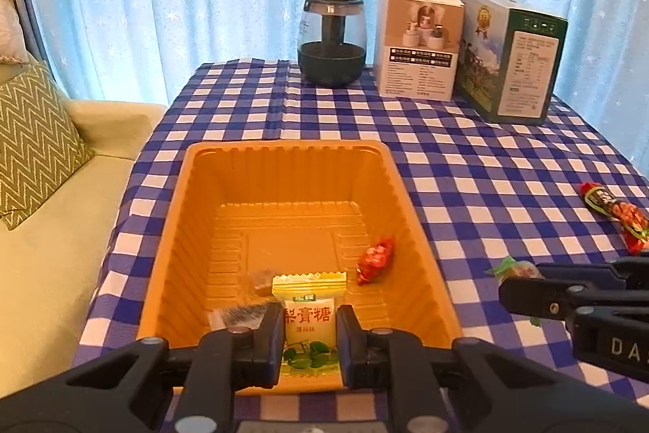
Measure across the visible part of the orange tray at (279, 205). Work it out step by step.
True size ≈ 21.9 cm
Edge pixels: (159, 243), (428, 244)
Size in the image = √((428 − 159)² + (244 − 243)²) = 269 px
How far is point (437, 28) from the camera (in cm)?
59.6
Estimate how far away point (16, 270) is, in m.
0.775
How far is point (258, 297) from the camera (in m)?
0.349
